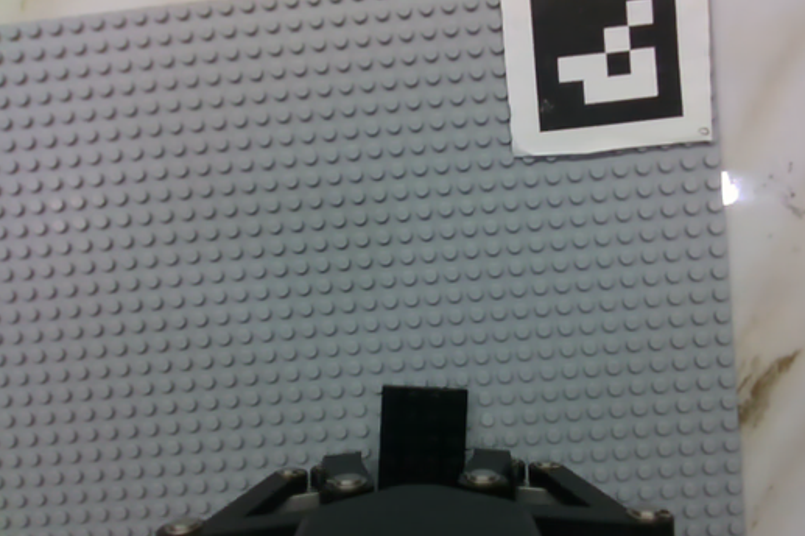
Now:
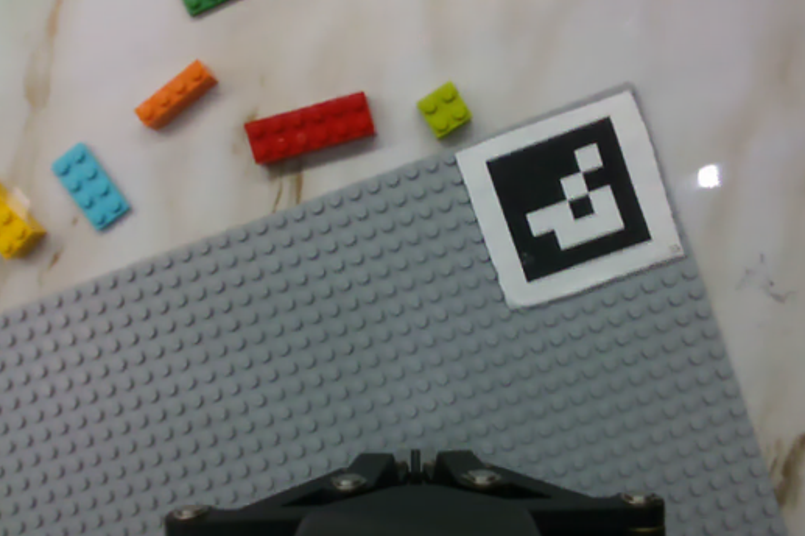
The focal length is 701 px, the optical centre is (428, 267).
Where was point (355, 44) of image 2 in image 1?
out of view
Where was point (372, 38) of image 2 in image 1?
out of view
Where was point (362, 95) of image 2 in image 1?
out of view
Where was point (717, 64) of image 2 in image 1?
out of view
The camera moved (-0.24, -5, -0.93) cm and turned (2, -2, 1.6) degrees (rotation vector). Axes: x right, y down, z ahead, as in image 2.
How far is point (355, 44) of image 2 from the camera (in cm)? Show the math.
In image 1: out of view, so can't triangulate
Depth ≈ 26.5 cm
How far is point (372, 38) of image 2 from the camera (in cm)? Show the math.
In image 1: out of view, so can't triangulate
Depth ≈ 26.5 cm
